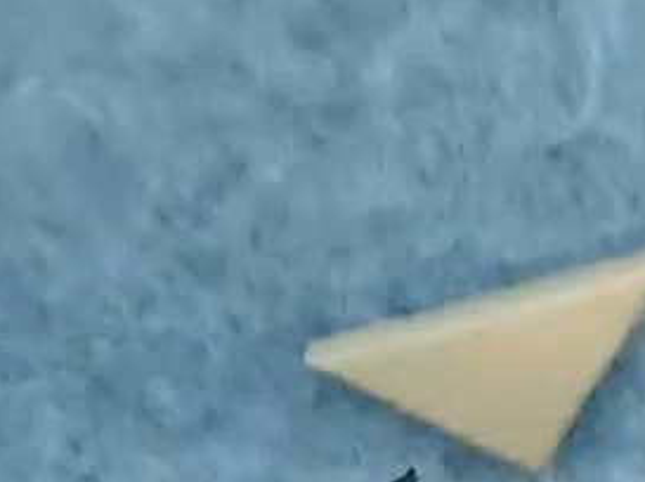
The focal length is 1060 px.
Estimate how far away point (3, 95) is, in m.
0.137
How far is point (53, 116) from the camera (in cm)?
13.7
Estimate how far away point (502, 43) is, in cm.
13.1
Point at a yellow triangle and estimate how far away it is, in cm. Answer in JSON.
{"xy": [499, 369], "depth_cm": 13.8}
